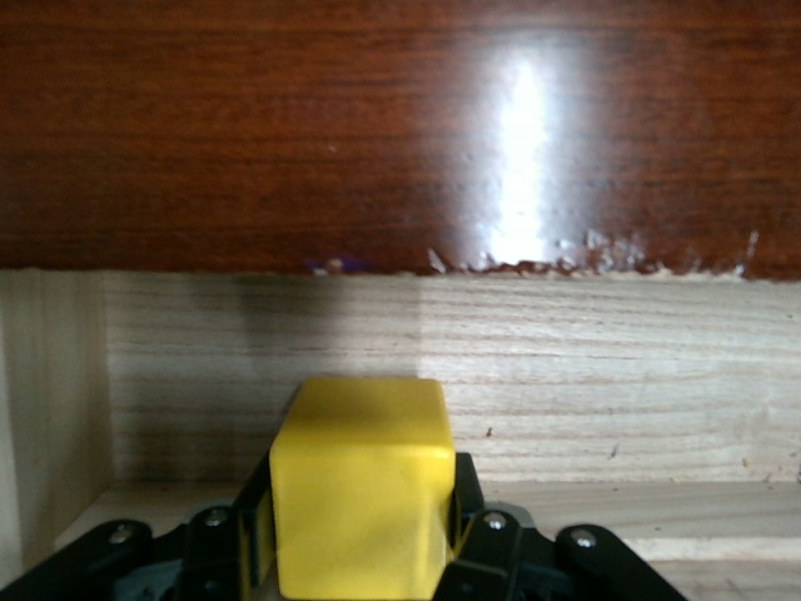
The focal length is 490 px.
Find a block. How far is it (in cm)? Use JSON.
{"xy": [363, 456], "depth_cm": 13.0}
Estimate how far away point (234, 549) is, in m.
0.104
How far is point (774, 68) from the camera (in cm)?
10.3
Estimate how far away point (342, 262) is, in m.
0.100
